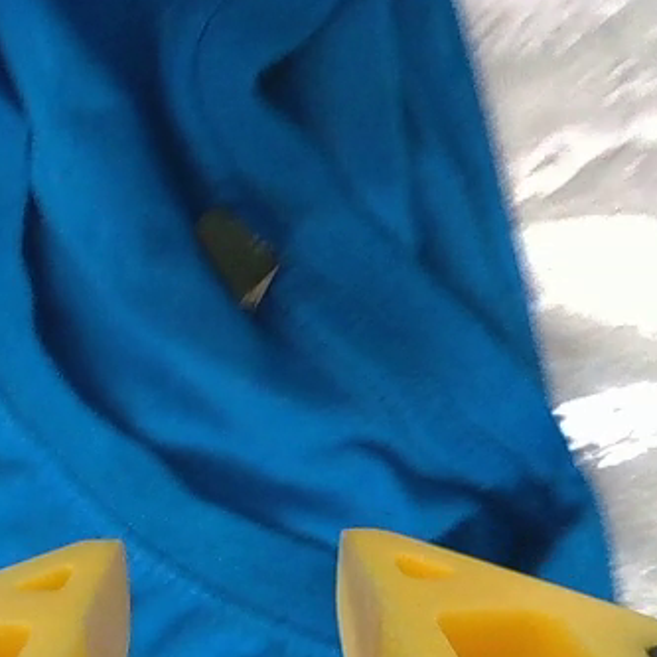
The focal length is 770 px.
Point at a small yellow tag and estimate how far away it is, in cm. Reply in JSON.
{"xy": [239, 253], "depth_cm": 15.3}
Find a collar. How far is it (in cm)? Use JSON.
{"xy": [42, 437], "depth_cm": 16.8}
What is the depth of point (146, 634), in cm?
17.6
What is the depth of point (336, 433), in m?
0.154
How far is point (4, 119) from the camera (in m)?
0.156
